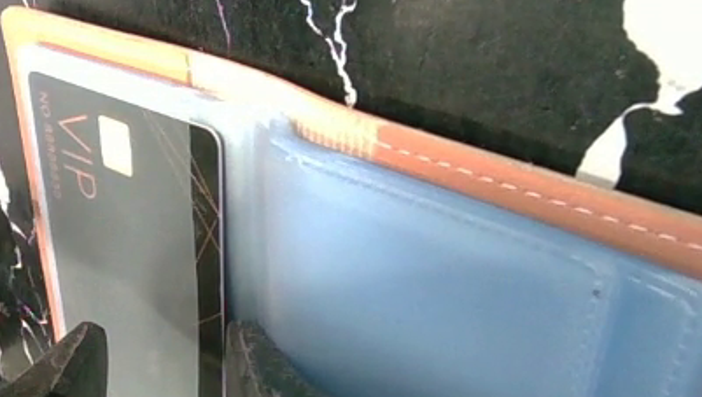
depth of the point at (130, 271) approx. 15.6 cm
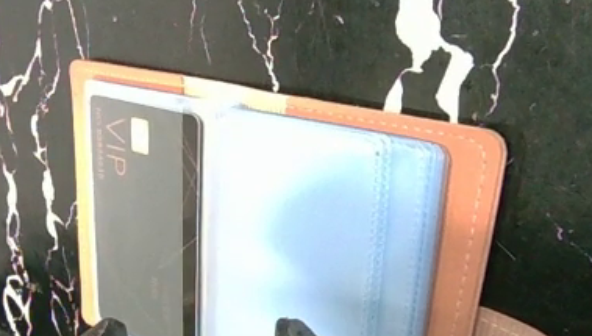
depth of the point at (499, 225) approx. 15.5 cm
